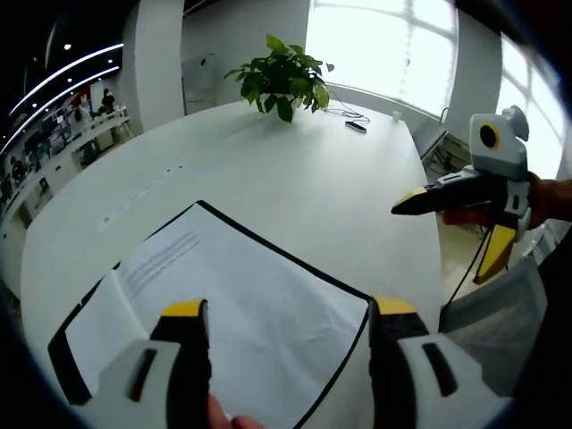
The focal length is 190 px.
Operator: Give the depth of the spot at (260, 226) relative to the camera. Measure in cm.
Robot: I'd estimate 28 cm.
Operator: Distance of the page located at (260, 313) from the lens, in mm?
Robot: Approximately 176 mm.
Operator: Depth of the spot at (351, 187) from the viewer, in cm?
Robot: Its depth is about 38 cm.
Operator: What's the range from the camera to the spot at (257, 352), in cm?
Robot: That's 14 cm.
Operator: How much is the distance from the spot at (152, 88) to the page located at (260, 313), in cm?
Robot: About 282 cm, straight-line.
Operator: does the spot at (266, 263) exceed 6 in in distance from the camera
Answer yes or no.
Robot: Yes.
